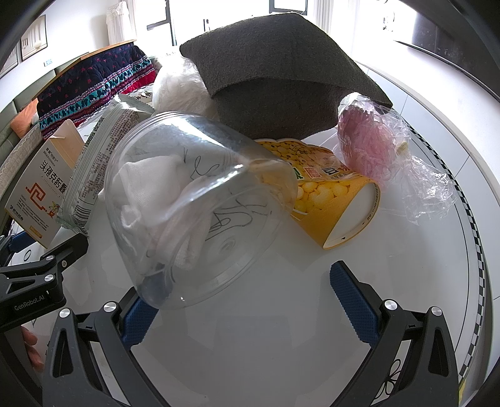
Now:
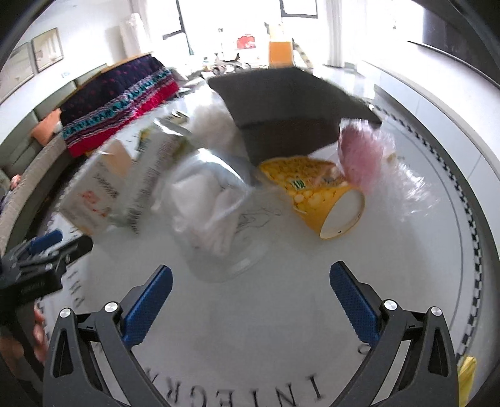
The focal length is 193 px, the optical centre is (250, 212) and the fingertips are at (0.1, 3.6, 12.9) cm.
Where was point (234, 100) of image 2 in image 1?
[211, 58]
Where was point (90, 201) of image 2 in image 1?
[38, 197]
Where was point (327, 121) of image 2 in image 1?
[331, 90]
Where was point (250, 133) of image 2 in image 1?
[229, 102]
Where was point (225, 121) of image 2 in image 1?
[198, 93]
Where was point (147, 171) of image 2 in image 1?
[98, 157]
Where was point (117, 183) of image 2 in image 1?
[65, 174]
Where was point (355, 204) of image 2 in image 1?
[368, 203]
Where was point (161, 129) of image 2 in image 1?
[118, 105]
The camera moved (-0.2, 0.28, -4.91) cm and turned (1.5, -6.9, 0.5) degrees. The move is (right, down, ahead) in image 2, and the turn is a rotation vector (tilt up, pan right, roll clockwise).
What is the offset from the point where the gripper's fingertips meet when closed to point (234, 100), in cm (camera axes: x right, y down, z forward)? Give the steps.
Same point in image 1: (211, 58)
Lens distortion: too large to triangulate
Estimated depth ≈ 14.8 cm
Right of the camera ≈ -1.4 cm
Down from the camera ≈ -9.8 cm
Offset = (right, down, depth) - fingertips = (-1.4, -9.8, 14.8) - (0.1, 3.6, 12.9) = (-1.5, -13.4, 1.9) cm
Would closing now pinch that exact spot? no
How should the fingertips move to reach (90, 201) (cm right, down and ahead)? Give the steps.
Same point in image 1: (38, 197)
Lens distortion: too large to triangulate
Estimated depth ≈ 16.0 cm
Right of the camera ≈ -18.0 cm
Down from the camera ≈ -1.3 cm
Offset = (right, down, depth) - fingertips = (-18.0, -1.3, 16.0) - (0.1, 3.6, 12.9) = (-18.1, -4.9, 3.1) cm
Would closing now pinch that exact spot? no
